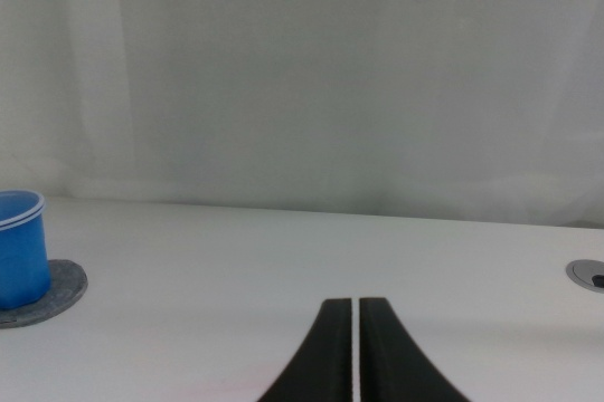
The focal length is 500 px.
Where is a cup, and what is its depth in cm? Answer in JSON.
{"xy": [15, 260], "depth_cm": 39.0}
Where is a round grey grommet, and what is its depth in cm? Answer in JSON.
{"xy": [593, 274], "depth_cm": 49.7}
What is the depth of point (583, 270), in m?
0.503
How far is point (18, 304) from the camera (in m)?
0.406
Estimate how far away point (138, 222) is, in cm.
56.6
